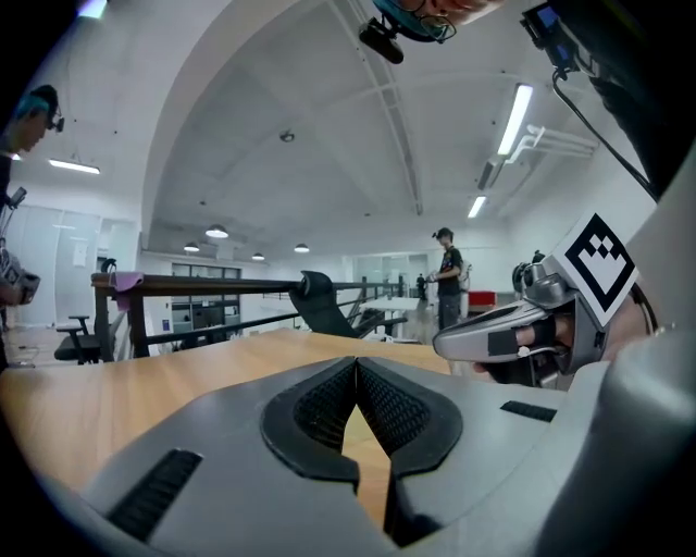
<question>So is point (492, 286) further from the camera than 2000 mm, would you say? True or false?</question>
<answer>true</answer>
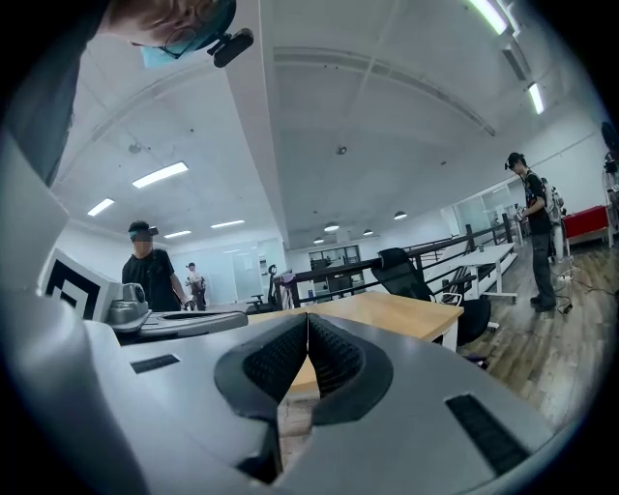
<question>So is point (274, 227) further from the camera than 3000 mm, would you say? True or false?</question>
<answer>true</answer>
